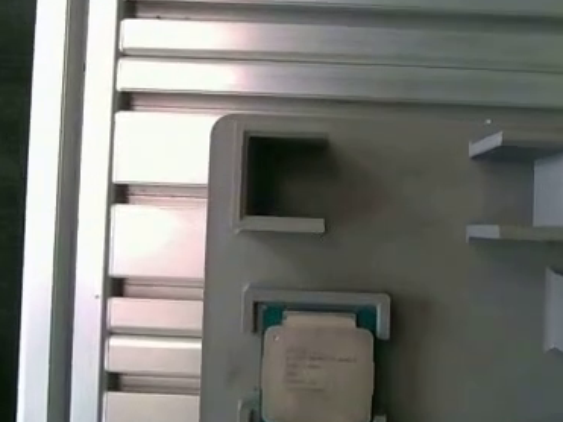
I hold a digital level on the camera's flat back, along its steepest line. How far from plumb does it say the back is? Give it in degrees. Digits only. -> 88
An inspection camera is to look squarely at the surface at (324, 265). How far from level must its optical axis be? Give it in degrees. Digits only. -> 89
